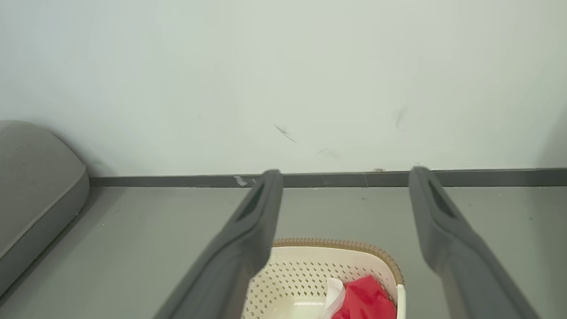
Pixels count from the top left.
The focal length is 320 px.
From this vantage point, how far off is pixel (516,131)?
approximately 19.0 in
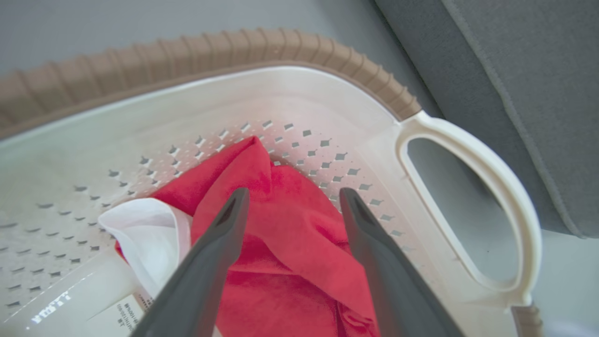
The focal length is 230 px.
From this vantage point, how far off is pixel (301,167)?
approximately 5.9 in
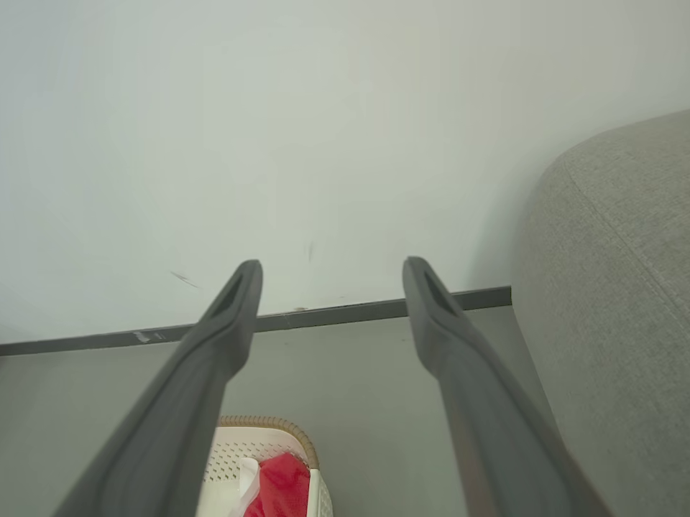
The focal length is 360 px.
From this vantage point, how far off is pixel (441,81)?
approximately 15.0 in
